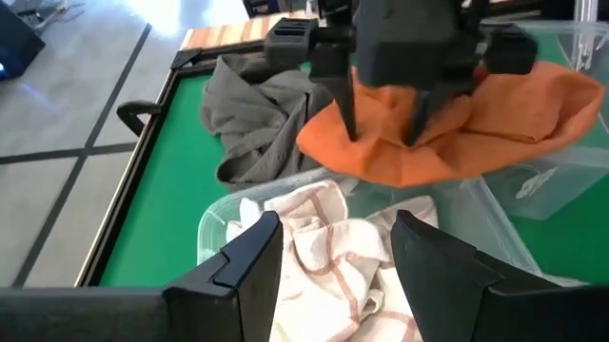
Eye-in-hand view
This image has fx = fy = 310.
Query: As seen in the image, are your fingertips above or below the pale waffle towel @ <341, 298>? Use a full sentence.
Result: The fingertips appear above the pale waffle towel @ <341, 298> in the image.
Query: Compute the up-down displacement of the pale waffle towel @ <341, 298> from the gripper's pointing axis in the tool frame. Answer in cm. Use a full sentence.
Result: Viewed through the wrist-mounted camera, the pale waffle towel @ <341, 298> is displaced vertically from the gripper's boresight by 12.3 cm down.
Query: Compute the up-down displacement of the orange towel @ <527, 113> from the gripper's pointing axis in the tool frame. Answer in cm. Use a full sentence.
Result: Viewed through the wrist-mounted camera, the orange towel @ <527, 113> is displaced vertically from the gripper's boresight by 1.8 cm up.
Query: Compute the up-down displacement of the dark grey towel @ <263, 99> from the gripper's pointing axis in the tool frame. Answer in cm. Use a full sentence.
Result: Viewed through the wrist-mounted camera, the dark grey towel @ <263, 99> is displaced vertically from the gripper's boresight by 0.7 cm up.
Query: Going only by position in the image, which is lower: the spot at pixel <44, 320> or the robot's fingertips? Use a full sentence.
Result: The spot at pixel <44, 320> is lower in the image.
